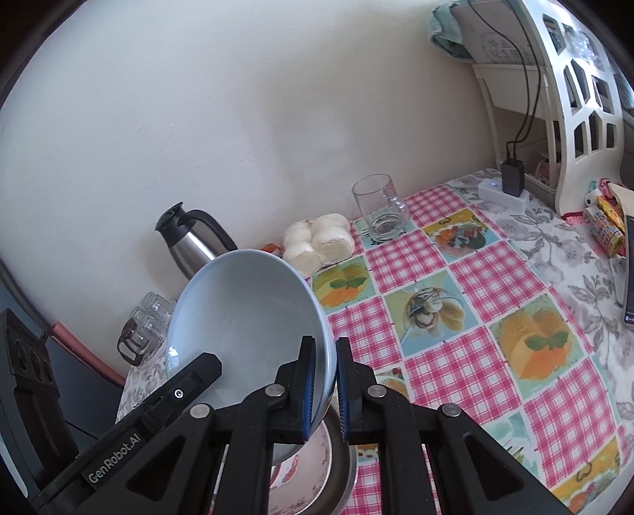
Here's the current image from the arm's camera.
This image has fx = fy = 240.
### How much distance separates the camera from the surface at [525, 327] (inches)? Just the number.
9.2

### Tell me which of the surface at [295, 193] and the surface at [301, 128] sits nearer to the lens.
surface at [301, 128]

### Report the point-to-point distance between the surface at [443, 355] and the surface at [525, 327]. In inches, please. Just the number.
4.9

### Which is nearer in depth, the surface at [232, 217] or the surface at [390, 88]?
surface at [390, 88]

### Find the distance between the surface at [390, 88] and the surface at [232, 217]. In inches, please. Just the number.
19.8

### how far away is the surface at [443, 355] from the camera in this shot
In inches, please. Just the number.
10.9

